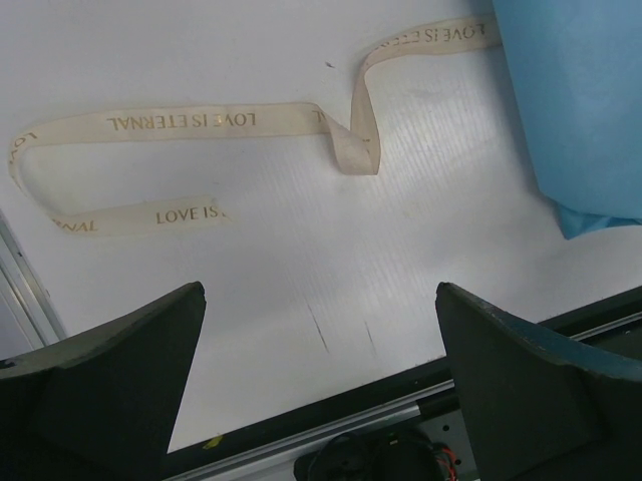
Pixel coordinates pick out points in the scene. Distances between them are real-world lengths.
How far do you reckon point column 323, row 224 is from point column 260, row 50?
approximately 14.4 cm

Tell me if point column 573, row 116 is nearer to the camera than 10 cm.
nope

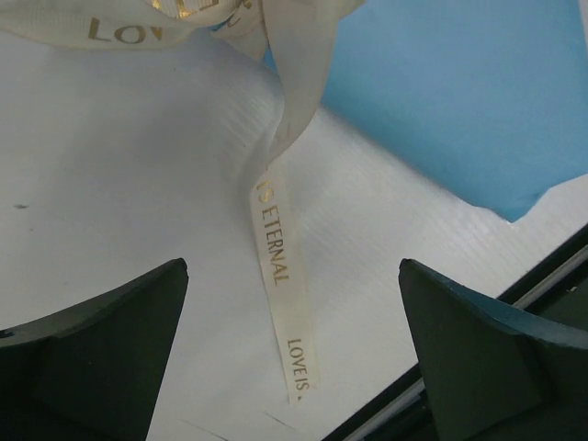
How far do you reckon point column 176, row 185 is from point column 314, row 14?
approximately 12.0 cm

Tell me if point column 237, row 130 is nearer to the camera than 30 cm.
yep

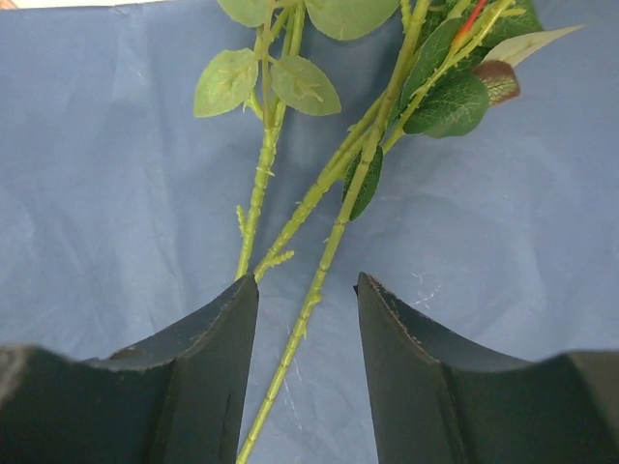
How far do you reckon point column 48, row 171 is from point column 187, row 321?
approximately 14.9 cm

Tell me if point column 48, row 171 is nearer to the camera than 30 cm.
yep

